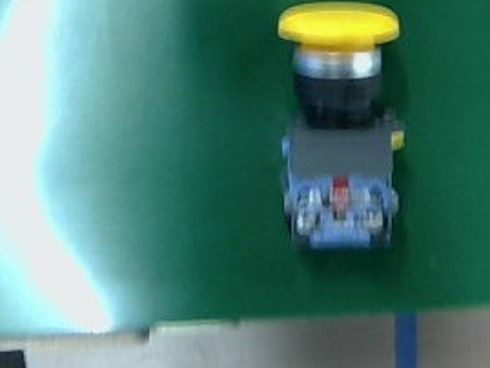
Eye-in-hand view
**length the yellow-capped button @ 317,24 please
[cm]**
4.1 cm

**teleop here, will the yellow-capped button @ 317,24 fit between the pads at 4 cm open?**
yes

